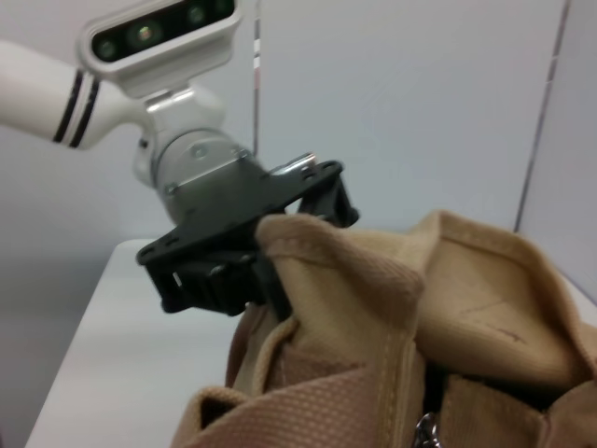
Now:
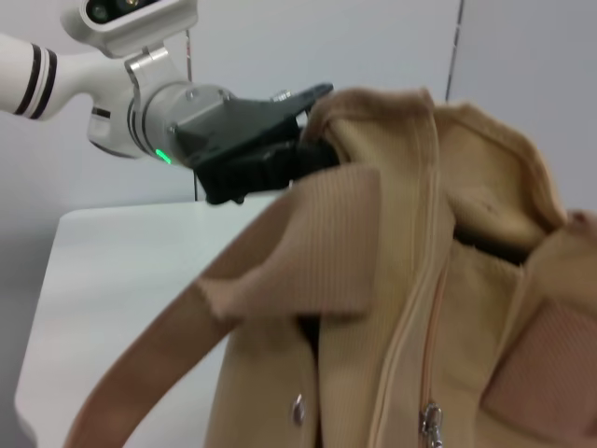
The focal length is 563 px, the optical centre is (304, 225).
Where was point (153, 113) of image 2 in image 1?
[163, 165]
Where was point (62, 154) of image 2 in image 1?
[122, 182]
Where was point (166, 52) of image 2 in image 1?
[191, 93]
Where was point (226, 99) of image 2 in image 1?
[241, 157]
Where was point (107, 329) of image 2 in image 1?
[135, 378]
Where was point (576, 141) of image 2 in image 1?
out of view
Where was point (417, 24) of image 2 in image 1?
[507, 62]
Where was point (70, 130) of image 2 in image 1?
[131, 158]
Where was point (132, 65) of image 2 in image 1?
[151, 107]
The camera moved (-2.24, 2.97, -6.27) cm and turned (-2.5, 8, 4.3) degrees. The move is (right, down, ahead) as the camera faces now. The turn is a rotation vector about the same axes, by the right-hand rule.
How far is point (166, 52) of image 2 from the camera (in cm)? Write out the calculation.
In image 1: (191, 93)
Lens distortion: small
With the camera's turn undone = (191, 93) rotated by (2.5, -8, -4.3) degrees = (93, 73)
Shift in x = 93 - 166 = -73 px
Pixels from centre = 93 - 304 = -211 px
Depth = (focal length · move right - pixels from centre · move ahead) / shift = (563 · (-2.24) - (-211) · (-6.27)) / (-73) = (-1261.12 - 1322.97) / (-73) = -2584.09 / (-73) = 35.4 cm
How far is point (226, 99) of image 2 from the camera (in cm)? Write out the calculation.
In image 1: (241, 157)
Lens distortion: small
With the camera's turn undone = (241, 157) rotated by (2.5, -8, -4.3) degrees = (153, 138)
Shift in x = 153 - 226 = -73 px
Pixels from centre = 153 - 304 = -151 px
Depth = (focal length · move right - pixels from centre · move ahead) / shift = (563 · (-2.24) - (-151) · (-6.27)) / (-73) = (-1261.12 - 946.77) / (-73) = -2207.89 / (-73) = 30.2 cm
